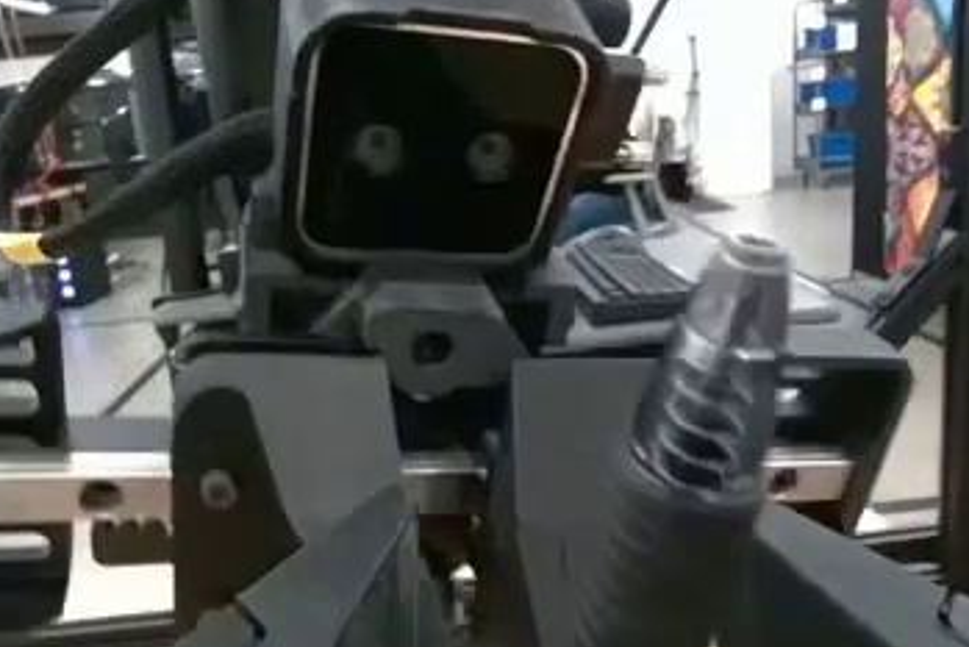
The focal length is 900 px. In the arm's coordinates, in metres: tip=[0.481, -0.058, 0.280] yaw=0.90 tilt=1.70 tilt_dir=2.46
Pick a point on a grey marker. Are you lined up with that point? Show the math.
Grey marker: pixel (689, 473)
Spot straight below the gripper: (561, 602)
Offset right in the picture ≈ 0.011 m
Offset up in the picture ≈ -0.025 m (measured parallel to the ground, though from here the point appears above the landing spot)
Picture right, in the arm's axes = (cos(yaw), sin(yaw)) = (cos(0.90), sin(0.90)) = (0.622, 0.783)
Picture up, in the arm's axes = (-sin(yaw), cos(yaw)) = (-0.783, 0.622)
Move = offset right × picture right + offset up × picture up = 0.011 × (0.622, 0.783) + (-0.025) × (-0.783, 0.622) = (0.026, -0.007) m
Target = tip + move = (0.481, -0.058) + (0.026, -0.007) = (0.507, -0.065) m
Distance to move = √(0.026² + (-0.007)²) = 0.027 m
Lined up (within 0.02 m)? 0.027 ≥ 0.02, so no
